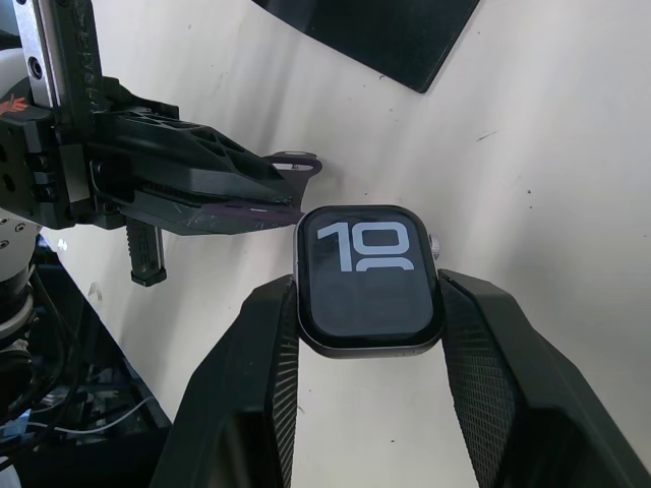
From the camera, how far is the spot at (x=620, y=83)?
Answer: Looking through the camera, the spot at (x=620, y=83) is about 109 mm away.
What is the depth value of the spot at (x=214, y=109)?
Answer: In this image, the depth of the spot at (x=214, y=109) is roughly 272 mm.
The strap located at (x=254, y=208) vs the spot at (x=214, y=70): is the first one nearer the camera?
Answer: yes
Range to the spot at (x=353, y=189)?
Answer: In camera coordinates, the spot at (x=353, y=189) has a depth of 175 mm.
